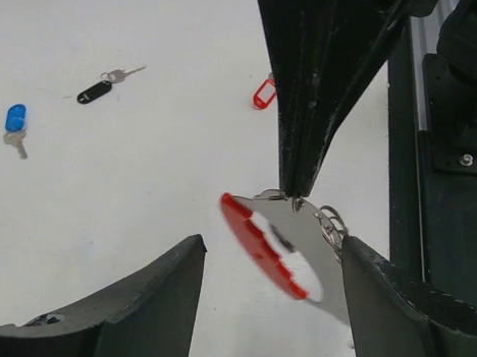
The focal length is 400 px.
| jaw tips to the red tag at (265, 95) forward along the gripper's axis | 343mm. |
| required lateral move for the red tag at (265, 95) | Left. |
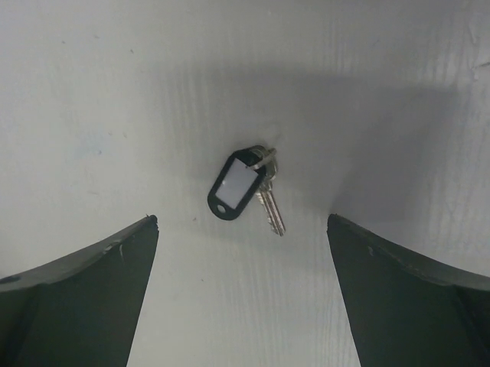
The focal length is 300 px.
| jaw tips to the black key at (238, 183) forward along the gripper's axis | 25mm. |
